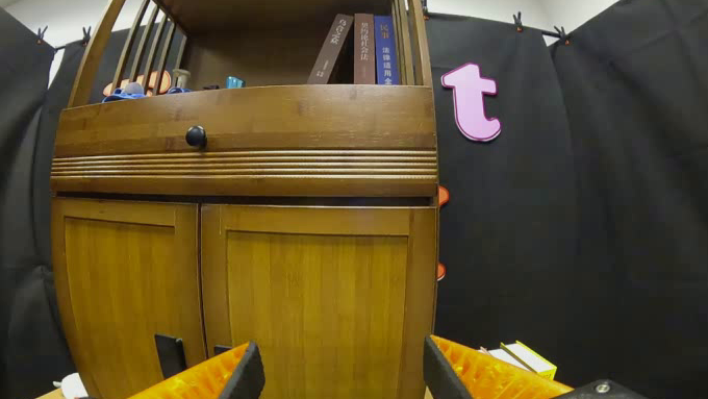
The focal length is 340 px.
> whats closer to the camera point (x=471, y=383) or the black handle near (x=170, y=354)
point (x=471, y=383)
> Please give distance of the black handle near (x=170, y=354) from point (x=471, y=383). In millimeters, please.
376
> From where this photo was taken, how far away is point (x=307, y=228)? In millimeters, please.
359
